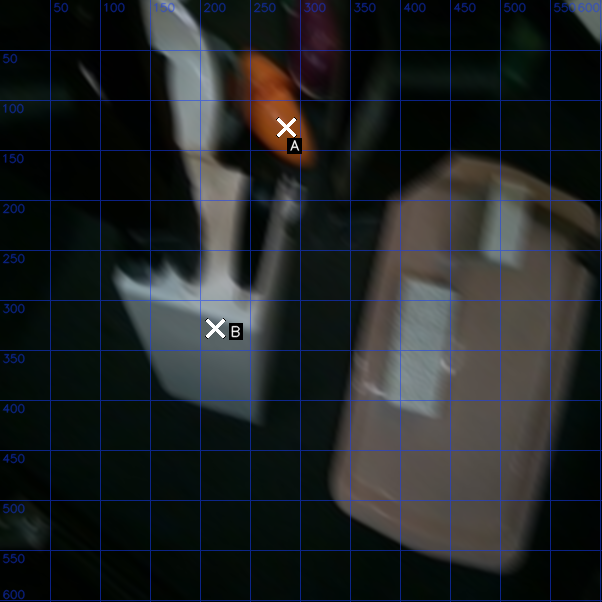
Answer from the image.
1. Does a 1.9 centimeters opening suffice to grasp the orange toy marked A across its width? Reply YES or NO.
NO
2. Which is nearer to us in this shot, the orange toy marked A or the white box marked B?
the white box
